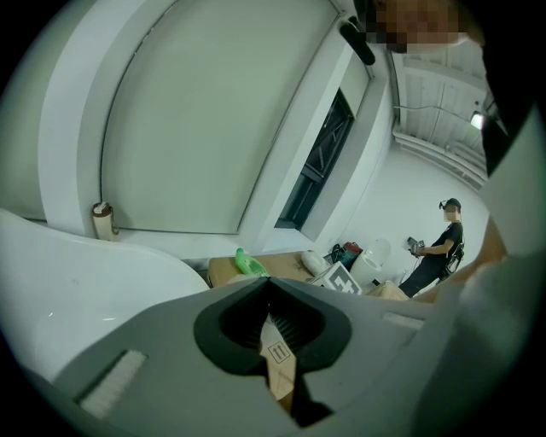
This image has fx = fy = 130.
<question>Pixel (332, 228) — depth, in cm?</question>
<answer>153.8</answer>
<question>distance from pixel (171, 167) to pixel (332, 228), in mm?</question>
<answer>1659</answer>
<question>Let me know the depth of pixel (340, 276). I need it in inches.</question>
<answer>6.6</answer>
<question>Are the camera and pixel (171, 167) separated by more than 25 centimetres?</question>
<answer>Yes.</answer>
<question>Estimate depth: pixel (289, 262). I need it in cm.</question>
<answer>66.6</answer>
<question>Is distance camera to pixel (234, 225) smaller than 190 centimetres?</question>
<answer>Yes.</answer>
